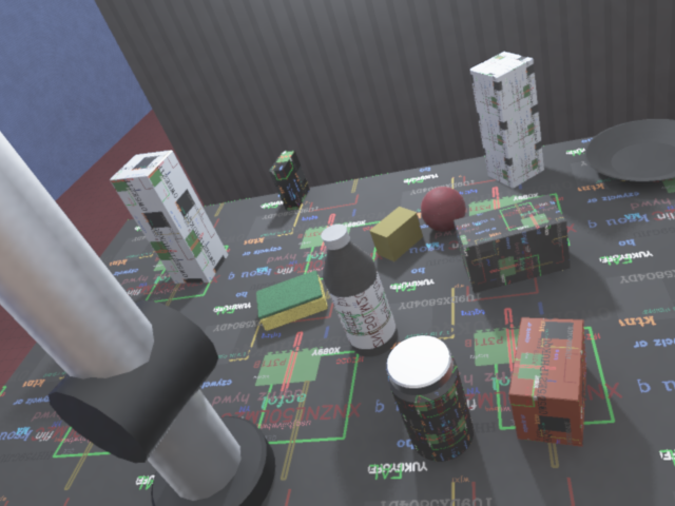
quick q: the jar @ (430,397) under 90 cm from the cam?
[1] No [2] Yes

2

quick q: the spot at (182,493) under 90 cm from the cam?
[1] No [2] Yes

2

quick q: the sponge @ (290,300) under 200 cm from the cam?
[1] No [2] Yes

2

quick q: the box @ (550,381) under 100 cm from the cam?
[1] No [2] Yes

2

quick q: the spot at (441,427) under 20 cm from the cam?
[1] Yes [2] No

2

quick q: the spot at (508,336) under 42 cm from the cam?
[1] No [2] Yes

1

